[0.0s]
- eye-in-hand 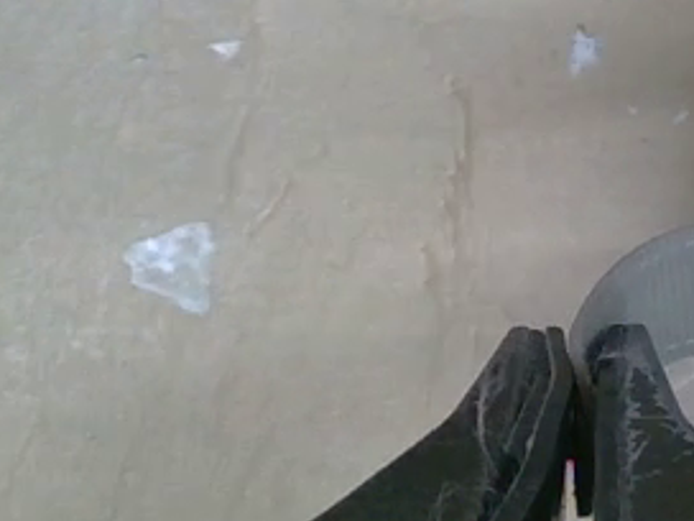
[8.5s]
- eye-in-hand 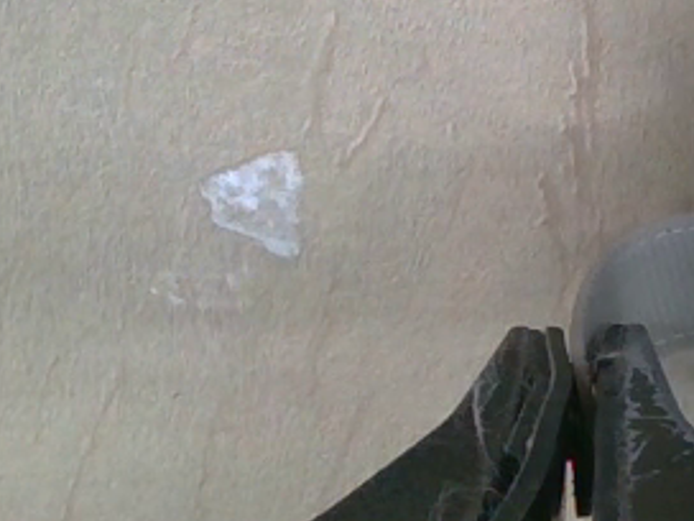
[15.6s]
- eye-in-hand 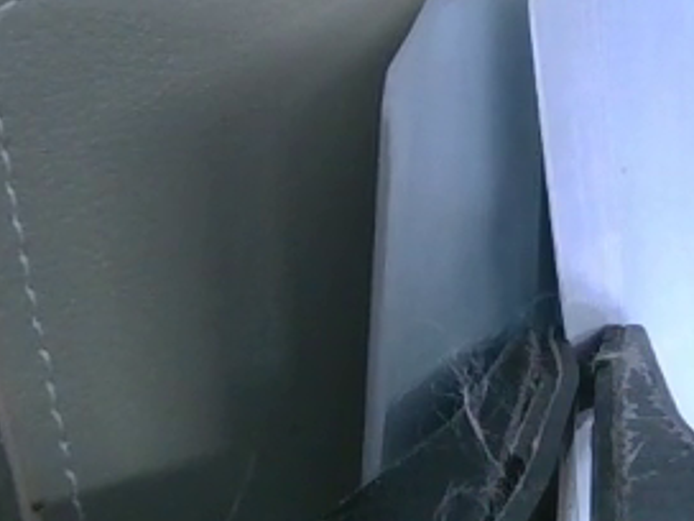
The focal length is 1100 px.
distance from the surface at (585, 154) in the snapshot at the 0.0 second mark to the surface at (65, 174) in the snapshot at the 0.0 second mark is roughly 9.4cm
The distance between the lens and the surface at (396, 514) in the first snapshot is 8.6cm.
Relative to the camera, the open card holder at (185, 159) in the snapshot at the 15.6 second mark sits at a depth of 12.5cm.
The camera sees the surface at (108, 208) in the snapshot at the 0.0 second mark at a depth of 21.6cm.
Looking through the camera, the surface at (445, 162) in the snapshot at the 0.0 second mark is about 20.8cm away.
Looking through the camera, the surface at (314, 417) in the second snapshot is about 19.7cm away.
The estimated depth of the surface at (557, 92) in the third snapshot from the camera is 13.1cm.
